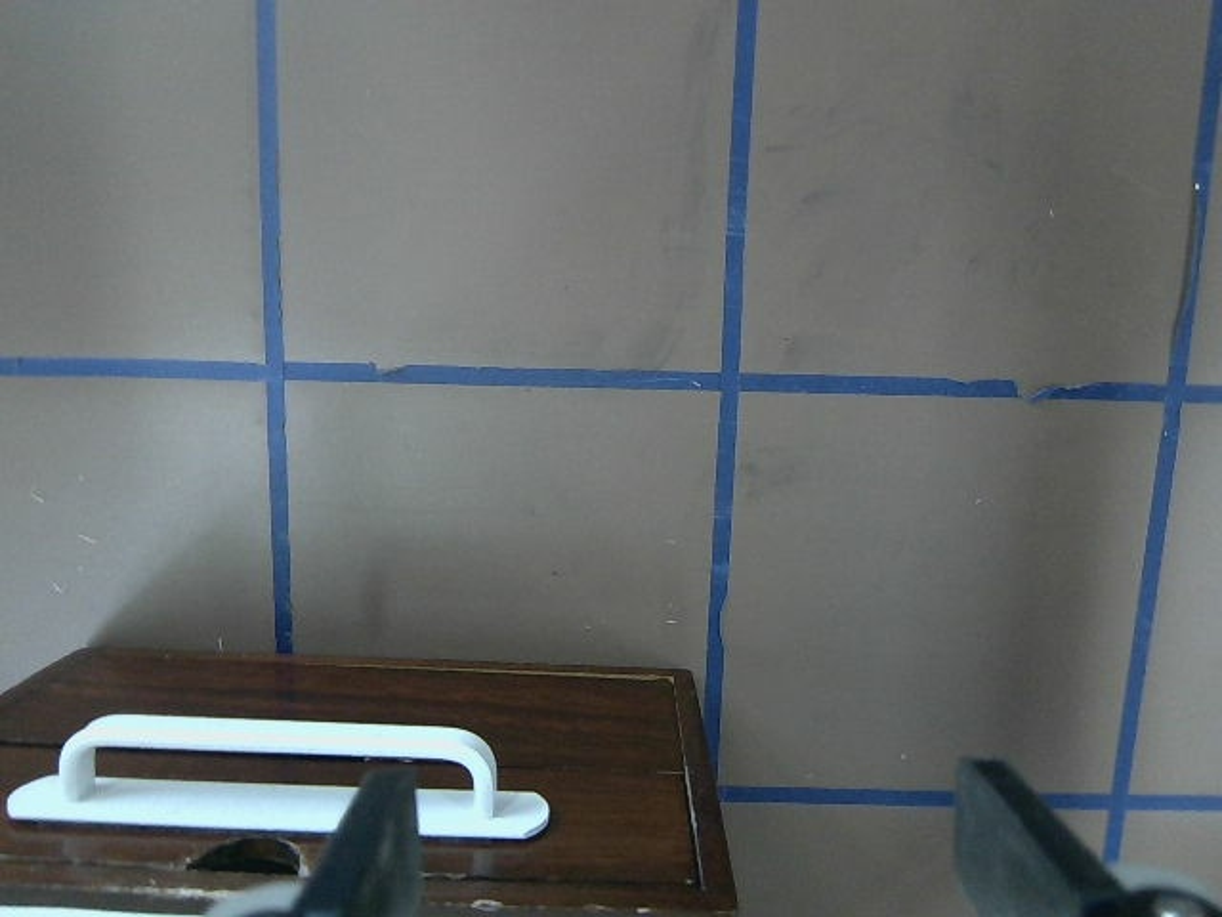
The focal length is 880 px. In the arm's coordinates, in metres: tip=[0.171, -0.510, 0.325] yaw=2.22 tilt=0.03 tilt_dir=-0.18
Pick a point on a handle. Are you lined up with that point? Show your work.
Handle: at (121, 730)
Going straight down, the gripper lands at: (652, 495)
Gap right in the image ≈ -0.208 m
Gap up in the image ≈ -0.063 m
Image right, in the arm's axes = (cos(yaw), sin(yaw)) = (cos(2.22), sin(2.22)) = (-0.605, 0.797)
Image up, in the arm's axes = (-sin(yaw), cos(yaw)) = (-0.797, -0.605)
Move = gap right * image right + gap up * image up = -0.208 * (-0.605, 0.797) + (-0.063) * (-0.797, -0.605) = (0.176, -0.128) m
New position = tip + move = (0.171, -0.510) + (0.176, -0.128) = (0.347, -0.638) m
Distance to move = sqrt(0.176^2 + (-0.128)^2) = 0.218 m
Lined up (within 0.02 m)? 0.218 >= 0.02, so no
